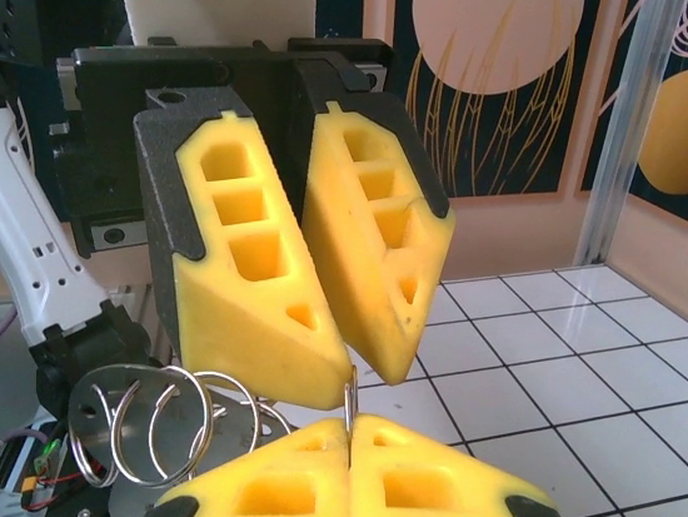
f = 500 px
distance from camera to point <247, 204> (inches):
4.1
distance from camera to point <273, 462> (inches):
2.8
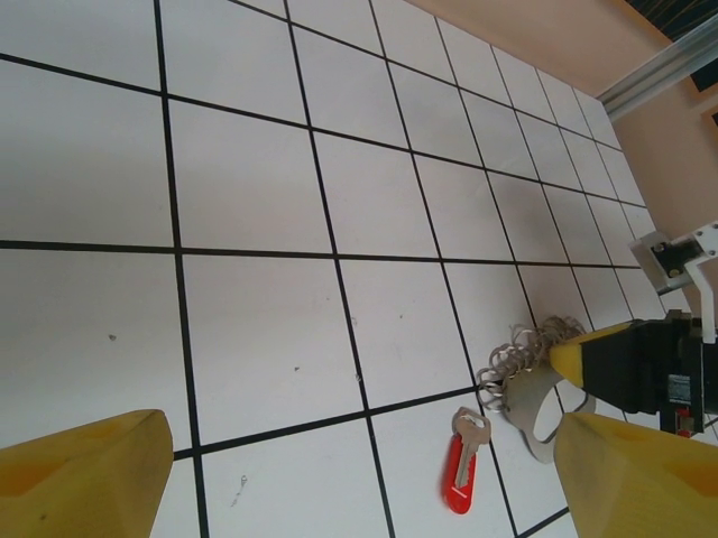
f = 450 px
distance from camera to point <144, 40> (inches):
10.5
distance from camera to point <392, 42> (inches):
16.7
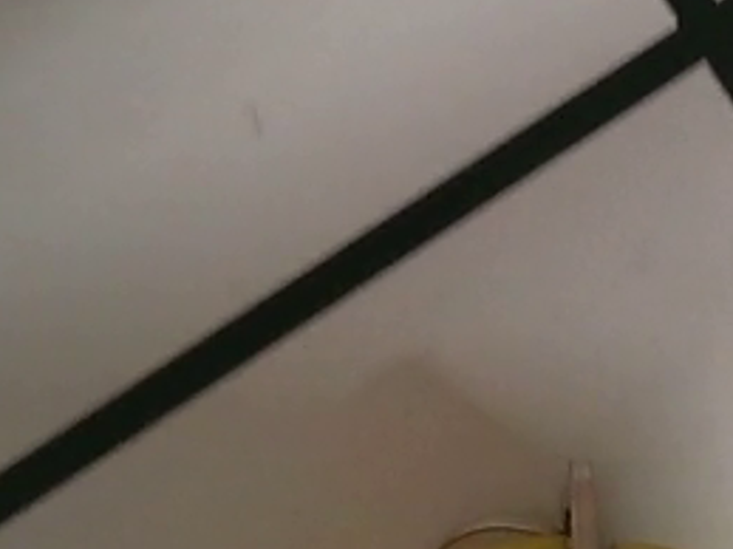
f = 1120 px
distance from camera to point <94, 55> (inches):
3.9
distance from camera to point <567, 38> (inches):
3.7
